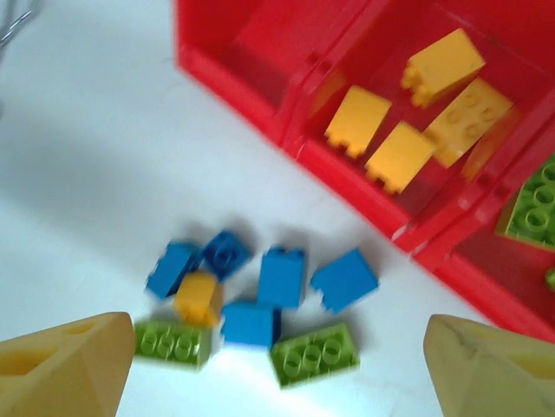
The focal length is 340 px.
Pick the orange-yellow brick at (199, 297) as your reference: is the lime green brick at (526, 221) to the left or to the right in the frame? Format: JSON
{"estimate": "right"}
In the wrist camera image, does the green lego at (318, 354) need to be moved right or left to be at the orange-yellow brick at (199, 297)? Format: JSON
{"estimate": "left"}
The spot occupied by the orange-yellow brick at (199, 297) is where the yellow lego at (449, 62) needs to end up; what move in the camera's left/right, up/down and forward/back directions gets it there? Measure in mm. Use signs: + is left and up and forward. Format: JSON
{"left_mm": 181, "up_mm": -171, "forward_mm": 40}
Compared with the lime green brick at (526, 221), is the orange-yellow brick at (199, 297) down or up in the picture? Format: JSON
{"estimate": "down"}
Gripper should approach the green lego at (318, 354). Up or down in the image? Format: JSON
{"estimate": "down"}
